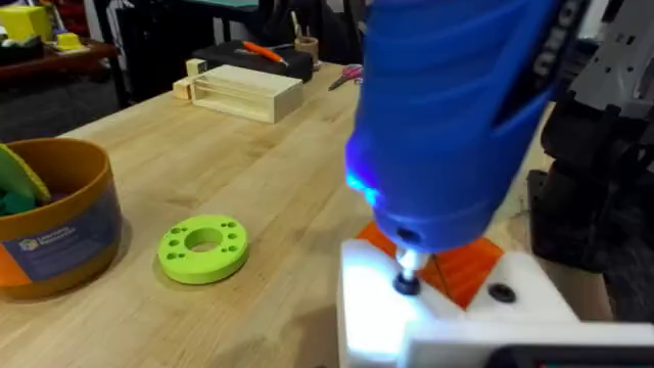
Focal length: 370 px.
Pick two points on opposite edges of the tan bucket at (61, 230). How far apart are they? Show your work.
Real size ≈ 15.4 cm
Opposite edges: (61, 138), (61, 291)
Apparent size = 291 - 138 = 153 px
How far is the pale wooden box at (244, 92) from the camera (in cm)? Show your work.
Real size ≈ 21.6 cm
Opposite edges: (190, 82), (300, 104)
Apparent size = √((300 - 190)² + (104 - 82)²) = 112 px
Depth = focal length · real size / apparent size = 370 · 21.6 / 112 = 71.4 cm
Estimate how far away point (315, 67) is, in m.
0.952
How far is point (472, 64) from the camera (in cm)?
8.8
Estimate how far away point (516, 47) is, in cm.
8.5
